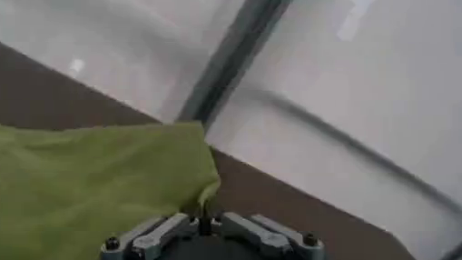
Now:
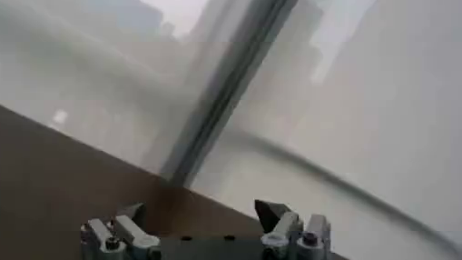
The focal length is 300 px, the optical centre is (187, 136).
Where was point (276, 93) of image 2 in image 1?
[296, 49]
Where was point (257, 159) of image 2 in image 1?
[270, 116]
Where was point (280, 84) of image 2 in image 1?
[302, 39]
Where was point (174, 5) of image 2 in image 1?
out of view
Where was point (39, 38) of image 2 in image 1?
out of view
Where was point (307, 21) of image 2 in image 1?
out of view
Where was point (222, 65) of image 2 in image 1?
[243, 17]
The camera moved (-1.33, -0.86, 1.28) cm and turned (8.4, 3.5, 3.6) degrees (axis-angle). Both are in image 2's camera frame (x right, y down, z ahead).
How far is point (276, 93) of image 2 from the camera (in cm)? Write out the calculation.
Match in image 1: (296, 49)
Lens distortion: small
With the camera's turn undone = (296, 49) rotated by (-8.4, -3.5, -3.6) degrees = (269, 91)
Parallax in x = 269 - 276 = -7 px, too small to triangulate
Depth by eye ≈ 77.3 cm
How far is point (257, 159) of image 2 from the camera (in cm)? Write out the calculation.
Match in image 1: (270, 116)
Lens distortion: small
With the camera's turn undone = (270, 116) rotated by (-8.4, -3.5, -3.6) degrees = (251, 155)
Parallax in x = 251 - 257 = -6 px, too small to triangulate
Depth by eye ≈ 84.1 cm
